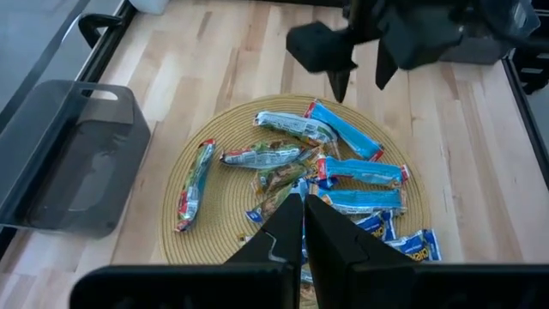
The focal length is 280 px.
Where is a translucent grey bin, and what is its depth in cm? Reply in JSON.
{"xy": [75, 136], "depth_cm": 42.5}
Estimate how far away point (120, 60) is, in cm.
49.8
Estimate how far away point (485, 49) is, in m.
0.486
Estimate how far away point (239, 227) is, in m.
0.363
